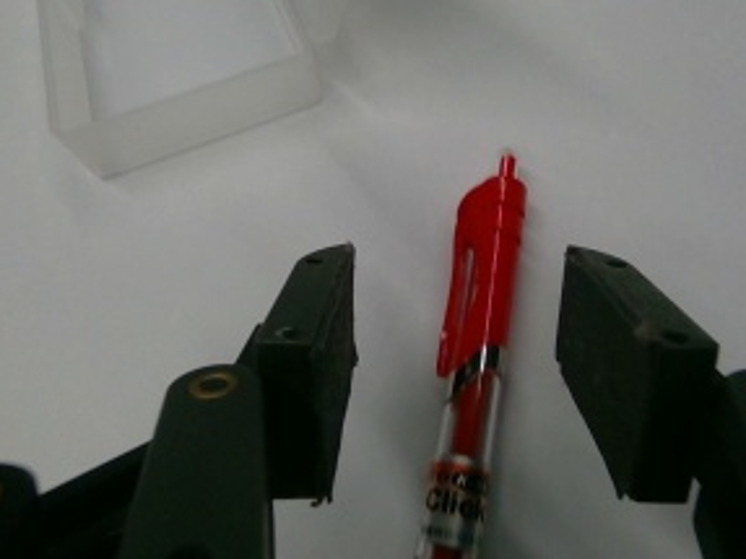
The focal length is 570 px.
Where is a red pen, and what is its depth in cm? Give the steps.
Position in the image: (492, 204)
Opposite edges: (441, 353), (502, 361)
Size in pixels = sqrt((502 - 441)**2 + (361 - 353)**2) = 62 px
Real size ~ 1.4 cm
Distance from the camera = focal length * real size / size in pixels = 570 * 1.4 / 62 = 12.9 cm
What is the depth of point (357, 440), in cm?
12.0
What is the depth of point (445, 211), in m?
0.146
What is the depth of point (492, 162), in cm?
15.3
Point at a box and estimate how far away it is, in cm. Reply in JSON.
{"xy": [185, 19], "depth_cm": 19.4}
